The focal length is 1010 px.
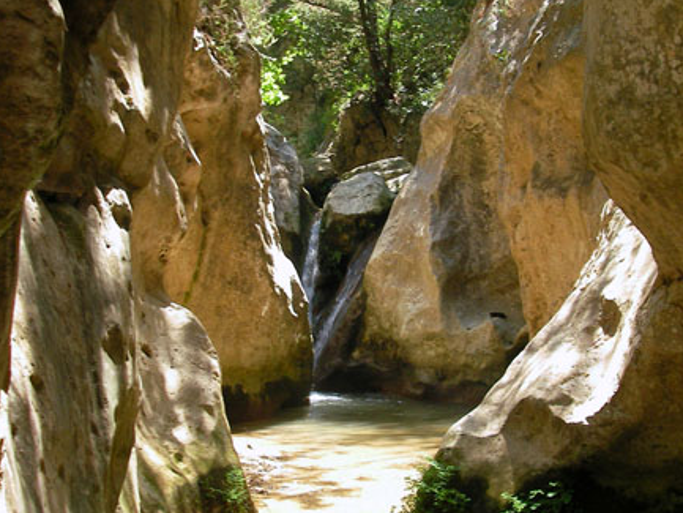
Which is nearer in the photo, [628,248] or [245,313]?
[628,248]

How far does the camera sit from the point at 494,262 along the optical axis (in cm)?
1367

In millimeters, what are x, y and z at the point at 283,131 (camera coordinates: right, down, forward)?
(-1430, -3063, 24790)

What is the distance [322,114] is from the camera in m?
24.7

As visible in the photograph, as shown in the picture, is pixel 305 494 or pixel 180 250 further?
pixel 180 250

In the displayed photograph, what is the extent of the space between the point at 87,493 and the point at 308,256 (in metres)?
14.3

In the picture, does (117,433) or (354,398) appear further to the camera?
(354,398)

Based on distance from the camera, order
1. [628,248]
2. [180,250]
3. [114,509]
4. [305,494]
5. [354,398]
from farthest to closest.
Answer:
[354,398] → [180,250] → [305,494] → [628,248] → [114,509]

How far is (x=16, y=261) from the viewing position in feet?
7.47

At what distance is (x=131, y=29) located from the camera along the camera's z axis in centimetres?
522

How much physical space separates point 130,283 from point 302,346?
27.6 ft

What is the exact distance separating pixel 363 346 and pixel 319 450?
5.88 meters

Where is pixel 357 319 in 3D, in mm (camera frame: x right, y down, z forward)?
(242, 960, 15317)

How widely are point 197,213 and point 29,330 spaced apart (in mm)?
7652

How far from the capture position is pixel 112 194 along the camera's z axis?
4.86 m

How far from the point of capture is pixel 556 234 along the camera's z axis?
8713 mm

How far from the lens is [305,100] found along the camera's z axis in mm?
24790

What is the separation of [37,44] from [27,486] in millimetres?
1499

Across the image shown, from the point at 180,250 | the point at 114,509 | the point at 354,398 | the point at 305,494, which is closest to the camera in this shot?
the point at 114,509

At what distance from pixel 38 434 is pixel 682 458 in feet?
9.94

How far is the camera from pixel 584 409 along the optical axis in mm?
4950

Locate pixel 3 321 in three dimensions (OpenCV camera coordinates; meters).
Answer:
(-0.73, 0.14, 2.21)

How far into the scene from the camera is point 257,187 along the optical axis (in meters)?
12.0
